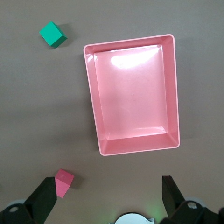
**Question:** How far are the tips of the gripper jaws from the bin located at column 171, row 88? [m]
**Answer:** 0.421

